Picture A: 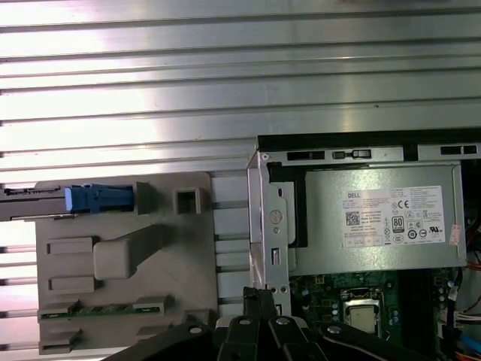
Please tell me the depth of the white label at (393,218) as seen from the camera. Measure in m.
0.219
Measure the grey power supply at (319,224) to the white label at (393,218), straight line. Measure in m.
0.056
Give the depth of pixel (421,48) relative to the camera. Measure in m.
0.388
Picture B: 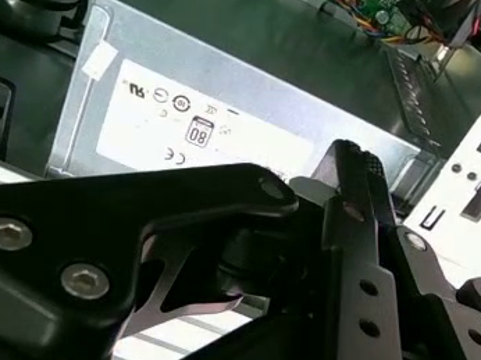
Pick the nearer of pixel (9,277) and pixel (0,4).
pixel (9,277)
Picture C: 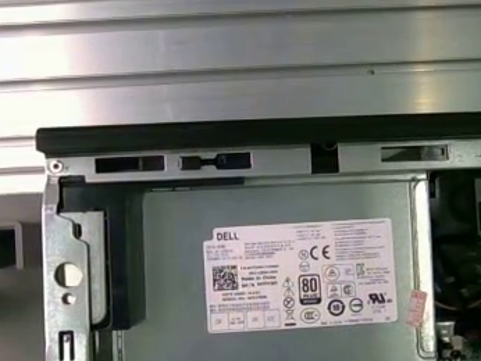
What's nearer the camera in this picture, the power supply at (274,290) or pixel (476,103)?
power supply at (274,290)
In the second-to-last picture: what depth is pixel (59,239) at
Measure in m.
0.080
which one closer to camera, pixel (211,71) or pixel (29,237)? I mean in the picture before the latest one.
pixel (29,237)
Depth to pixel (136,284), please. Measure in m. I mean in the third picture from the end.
0.362
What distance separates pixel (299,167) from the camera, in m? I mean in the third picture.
0.215
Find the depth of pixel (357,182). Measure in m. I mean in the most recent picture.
0.224
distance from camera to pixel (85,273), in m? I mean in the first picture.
0.358
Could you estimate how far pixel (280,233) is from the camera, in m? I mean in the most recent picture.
0.222
